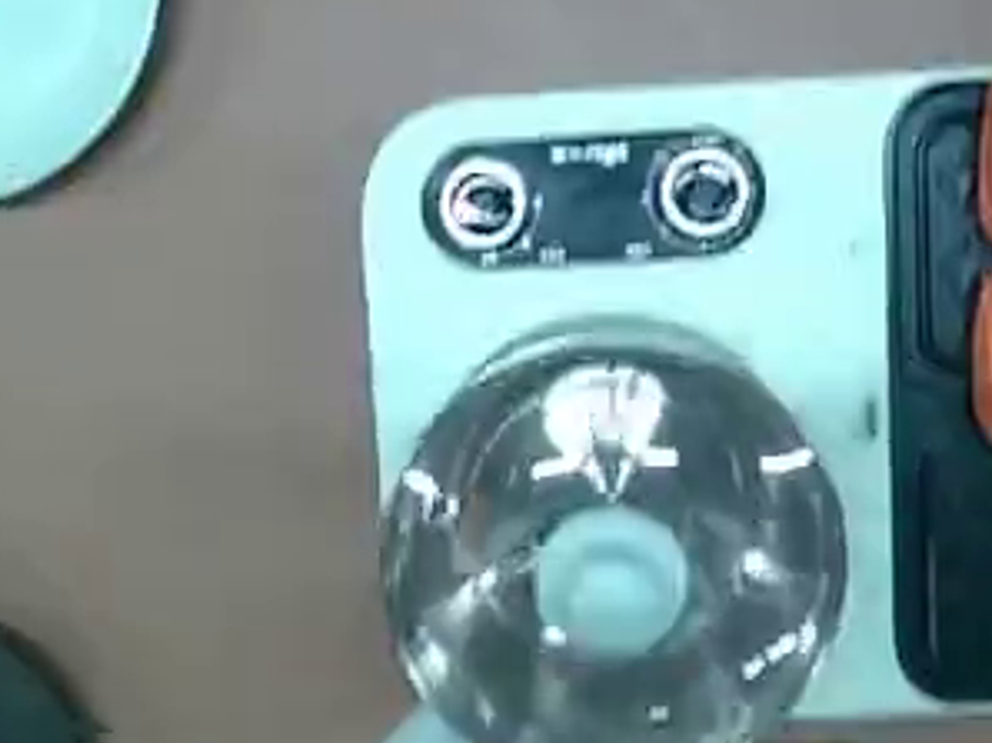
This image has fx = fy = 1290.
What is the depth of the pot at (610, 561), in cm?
44.0
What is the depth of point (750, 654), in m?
0.43
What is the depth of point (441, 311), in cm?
51.4
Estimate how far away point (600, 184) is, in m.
0.50
